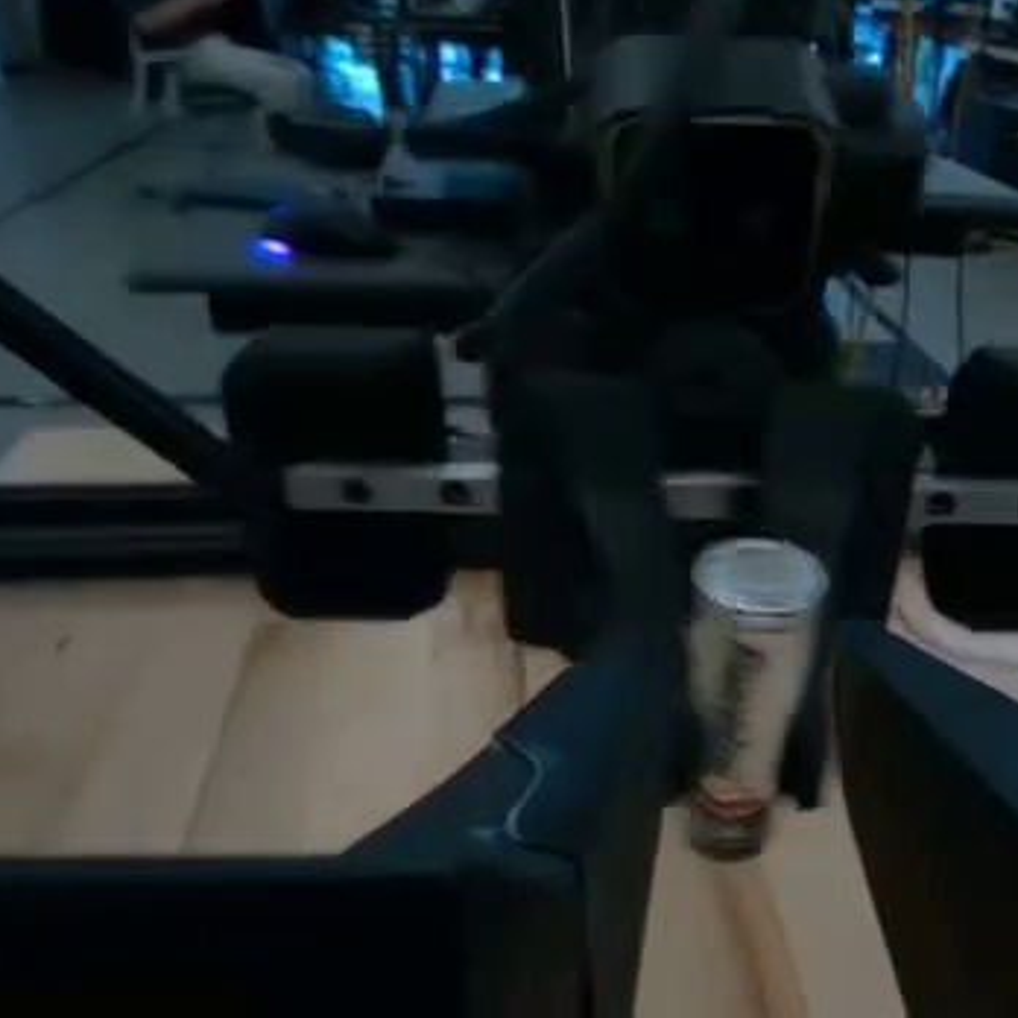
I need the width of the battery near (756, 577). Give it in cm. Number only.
1.3
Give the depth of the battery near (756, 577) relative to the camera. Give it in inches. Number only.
4.4
